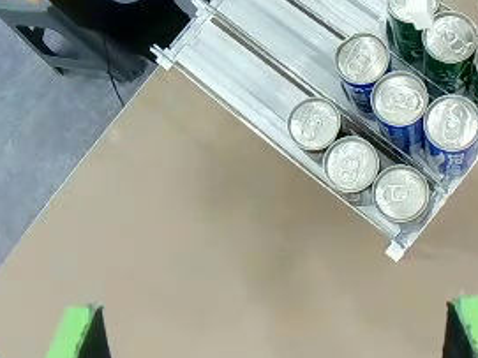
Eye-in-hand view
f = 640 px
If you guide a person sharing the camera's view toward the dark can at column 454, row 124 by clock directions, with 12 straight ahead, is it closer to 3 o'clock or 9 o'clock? 3 o'clock.
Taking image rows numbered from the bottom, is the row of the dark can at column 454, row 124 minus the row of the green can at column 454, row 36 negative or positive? Negative.
